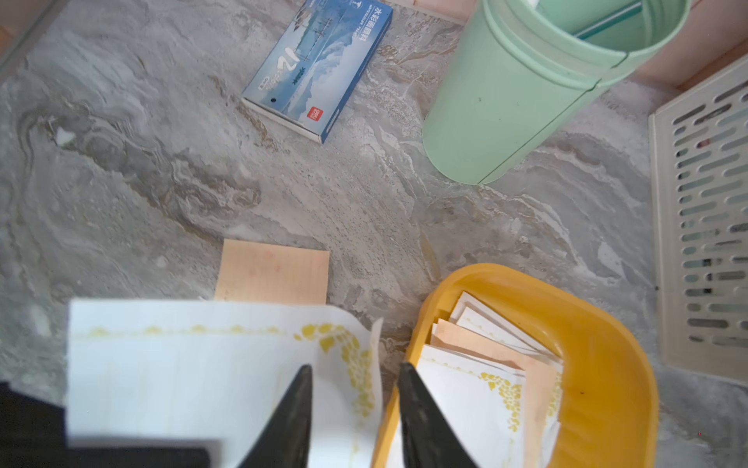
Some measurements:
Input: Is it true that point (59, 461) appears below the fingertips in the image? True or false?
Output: True
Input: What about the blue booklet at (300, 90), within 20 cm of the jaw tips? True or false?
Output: False
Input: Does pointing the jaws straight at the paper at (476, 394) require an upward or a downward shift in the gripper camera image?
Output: down
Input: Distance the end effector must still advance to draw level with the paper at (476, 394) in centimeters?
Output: 8.1
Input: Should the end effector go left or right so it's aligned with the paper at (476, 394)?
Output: right
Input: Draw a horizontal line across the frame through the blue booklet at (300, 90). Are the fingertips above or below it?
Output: Below
